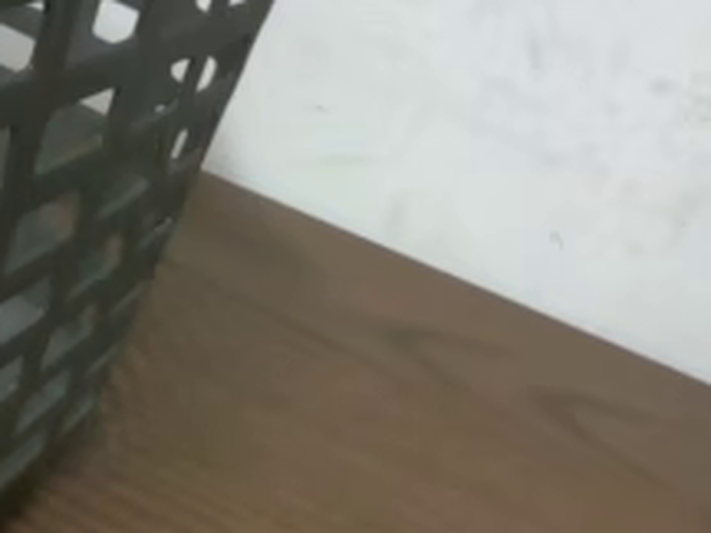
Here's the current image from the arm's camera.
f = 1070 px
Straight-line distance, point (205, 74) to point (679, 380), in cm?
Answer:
41.6 centimeters
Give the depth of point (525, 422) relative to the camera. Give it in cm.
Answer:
50.9 centimeters
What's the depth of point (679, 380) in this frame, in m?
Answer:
0.611 meters
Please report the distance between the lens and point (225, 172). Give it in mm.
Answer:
640 millimeters
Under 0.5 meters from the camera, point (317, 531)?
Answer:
Yes
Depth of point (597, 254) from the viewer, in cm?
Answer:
61.1 centimeters
